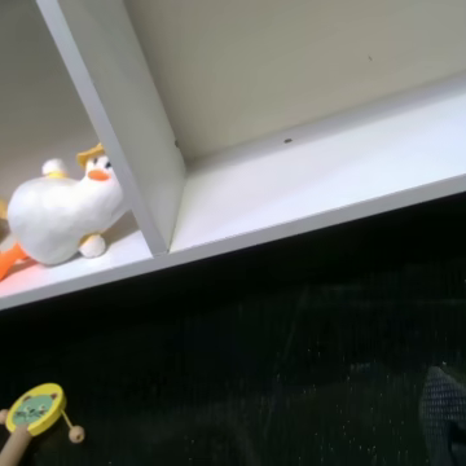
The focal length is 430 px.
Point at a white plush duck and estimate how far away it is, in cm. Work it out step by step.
Position in the image: (62, 211)
Edges: (31, 180), (59, 264)
Size in pixels = √((59 − 31)² + (264 − 180)²) = 89 px
Physical size ≈ 7.5 cm
Depth = focal length × physical size ÷ size in pixels = 430 × 7.5 ÷ 89 = 36.2 cm
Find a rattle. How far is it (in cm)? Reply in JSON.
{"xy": [36, 409], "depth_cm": 34.1}
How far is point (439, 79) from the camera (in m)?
0.421
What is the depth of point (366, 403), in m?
0.254
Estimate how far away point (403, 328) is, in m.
0.290
